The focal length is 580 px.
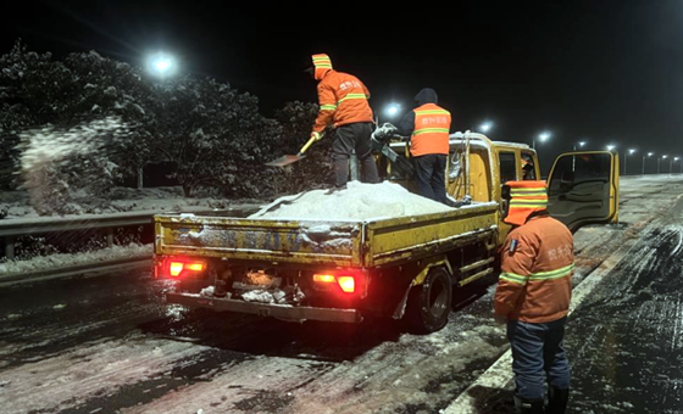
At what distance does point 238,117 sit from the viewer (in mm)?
29493

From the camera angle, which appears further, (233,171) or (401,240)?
(233,171)

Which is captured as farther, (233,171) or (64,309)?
(233,171)

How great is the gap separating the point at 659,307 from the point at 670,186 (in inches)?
1481

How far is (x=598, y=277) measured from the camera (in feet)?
28.5

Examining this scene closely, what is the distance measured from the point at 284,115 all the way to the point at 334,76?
86.1ft

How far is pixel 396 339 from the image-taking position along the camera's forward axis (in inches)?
219

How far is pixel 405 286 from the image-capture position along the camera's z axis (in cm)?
526

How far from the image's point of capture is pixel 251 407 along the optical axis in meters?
3.95

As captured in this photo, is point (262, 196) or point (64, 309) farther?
point (262, 196)

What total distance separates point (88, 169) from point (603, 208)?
46.6ft

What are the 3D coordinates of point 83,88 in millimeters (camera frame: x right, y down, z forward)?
(-8679, -3999, 19714)

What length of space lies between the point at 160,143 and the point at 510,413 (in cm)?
2543

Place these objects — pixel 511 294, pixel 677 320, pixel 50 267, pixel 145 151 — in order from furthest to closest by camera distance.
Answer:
pixel 145 151, pixel 50 267, pixel 677 320, pixel 511 294

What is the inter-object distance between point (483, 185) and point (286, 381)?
4422 mm

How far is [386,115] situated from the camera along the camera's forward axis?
28.1 m

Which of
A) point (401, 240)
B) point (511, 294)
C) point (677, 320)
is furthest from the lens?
point (677, 320)

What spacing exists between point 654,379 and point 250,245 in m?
3.45

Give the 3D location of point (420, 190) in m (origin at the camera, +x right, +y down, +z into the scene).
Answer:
(0.97, -0.20, 7.16)

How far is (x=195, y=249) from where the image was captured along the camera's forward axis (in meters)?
5.39

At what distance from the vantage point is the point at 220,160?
2762 centimetres

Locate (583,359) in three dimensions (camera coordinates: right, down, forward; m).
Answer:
(2.09, 1.32, 5.00)

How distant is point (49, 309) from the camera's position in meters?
6.77
